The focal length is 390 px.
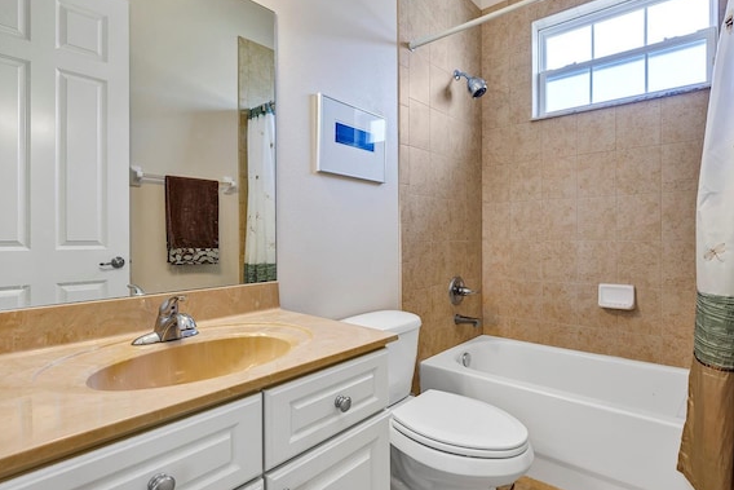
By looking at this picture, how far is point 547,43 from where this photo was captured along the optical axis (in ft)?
7.66

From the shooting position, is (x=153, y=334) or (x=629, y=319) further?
(x=629, y=319)

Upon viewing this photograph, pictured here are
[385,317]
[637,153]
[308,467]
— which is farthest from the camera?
[637,153]

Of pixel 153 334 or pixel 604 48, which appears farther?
pixel 604 48

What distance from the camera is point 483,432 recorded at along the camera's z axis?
4.20ft

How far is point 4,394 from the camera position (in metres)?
0.65

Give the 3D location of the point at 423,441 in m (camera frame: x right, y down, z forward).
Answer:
(0.19, 0.64, 1.28)

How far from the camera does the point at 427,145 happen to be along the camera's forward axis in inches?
80.5

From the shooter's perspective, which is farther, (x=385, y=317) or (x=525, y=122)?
(x=525, y=122)

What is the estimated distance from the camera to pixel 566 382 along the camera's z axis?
2107 mm

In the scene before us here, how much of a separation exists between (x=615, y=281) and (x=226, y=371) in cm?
199

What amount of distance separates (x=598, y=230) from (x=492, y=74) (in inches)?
45.9

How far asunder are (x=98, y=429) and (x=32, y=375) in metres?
0.32

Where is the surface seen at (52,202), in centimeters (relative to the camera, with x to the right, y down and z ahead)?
(-72, -10, 92)

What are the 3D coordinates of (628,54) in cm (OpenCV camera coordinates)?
(143, -104, 205)

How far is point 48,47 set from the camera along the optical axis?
91 cm

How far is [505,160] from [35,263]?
2.27m

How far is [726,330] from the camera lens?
3.94 ft

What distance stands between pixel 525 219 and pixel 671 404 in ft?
3.80

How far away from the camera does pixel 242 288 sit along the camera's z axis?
1.23 meters

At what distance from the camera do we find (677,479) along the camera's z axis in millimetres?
1365

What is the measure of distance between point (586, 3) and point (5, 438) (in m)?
2.77

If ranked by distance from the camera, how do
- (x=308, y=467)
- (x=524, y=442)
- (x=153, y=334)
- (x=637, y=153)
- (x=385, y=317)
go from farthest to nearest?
(x=637, y=153) > (x=385, y=317) > (x=524, y=442) > (x=153, y=334) > (x=308, y=467)
